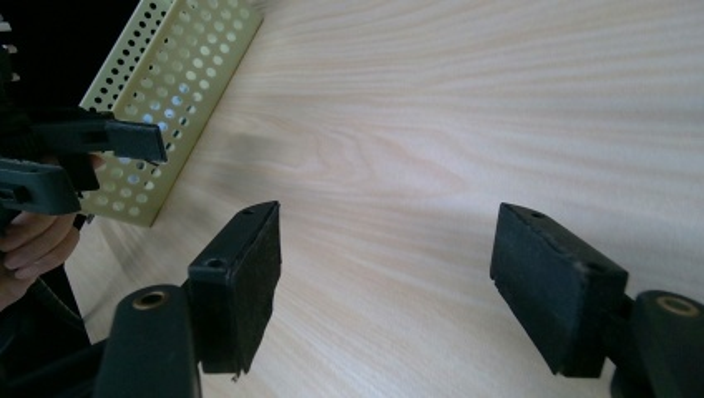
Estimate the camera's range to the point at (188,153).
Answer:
15.3 in.
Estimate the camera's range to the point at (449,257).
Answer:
6.3 in.
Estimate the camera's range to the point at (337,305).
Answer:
7.4 in.
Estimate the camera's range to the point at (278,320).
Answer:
8.3 in.
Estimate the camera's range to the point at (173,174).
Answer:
15.1 in.
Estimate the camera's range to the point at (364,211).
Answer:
7.9 in.
